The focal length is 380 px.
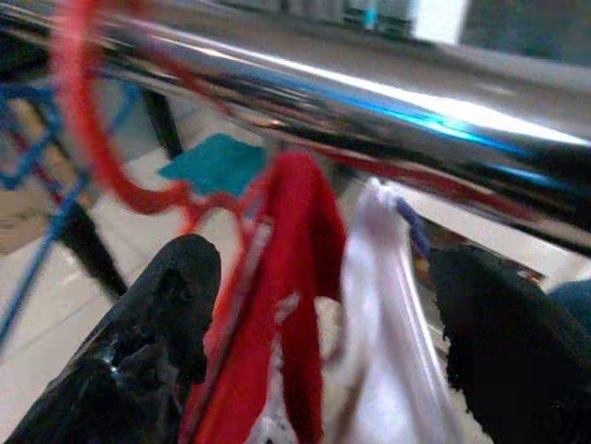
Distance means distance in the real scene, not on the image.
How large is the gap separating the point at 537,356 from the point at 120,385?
7.0cm

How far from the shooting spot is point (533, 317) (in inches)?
2.66

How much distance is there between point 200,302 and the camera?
3.25 inches

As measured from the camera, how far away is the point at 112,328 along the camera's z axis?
0.06 meters

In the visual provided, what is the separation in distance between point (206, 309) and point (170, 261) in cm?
1.4

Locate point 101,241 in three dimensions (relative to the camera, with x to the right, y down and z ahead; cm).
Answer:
(-17.5, 2.3, 33.6)

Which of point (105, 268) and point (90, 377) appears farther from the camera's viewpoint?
point (105, 268)

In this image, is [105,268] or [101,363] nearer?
[101,363]

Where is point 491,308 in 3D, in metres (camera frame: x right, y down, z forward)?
(0.040, 0.019, 0.076)

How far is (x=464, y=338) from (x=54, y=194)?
0.980ft

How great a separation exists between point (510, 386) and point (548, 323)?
14mm

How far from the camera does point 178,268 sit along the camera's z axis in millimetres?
80

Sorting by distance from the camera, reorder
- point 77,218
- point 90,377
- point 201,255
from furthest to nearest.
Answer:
1. point 77,218
2. point 201,255
3. point 90,377

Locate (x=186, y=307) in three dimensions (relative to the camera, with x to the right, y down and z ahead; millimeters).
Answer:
(-22, 19, 77)

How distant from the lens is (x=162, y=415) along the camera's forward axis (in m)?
0.06

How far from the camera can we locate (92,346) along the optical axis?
0.06 meters

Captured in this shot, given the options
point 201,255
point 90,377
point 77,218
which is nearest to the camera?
point 90,377

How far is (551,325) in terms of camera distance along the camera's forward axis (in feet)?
0.21

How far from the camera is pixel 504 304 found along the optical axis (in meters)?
0.07

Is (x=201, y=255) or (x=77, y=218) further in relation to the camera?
(x=77, y=218)

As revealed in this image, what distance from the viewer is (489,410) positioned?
7.4 cm
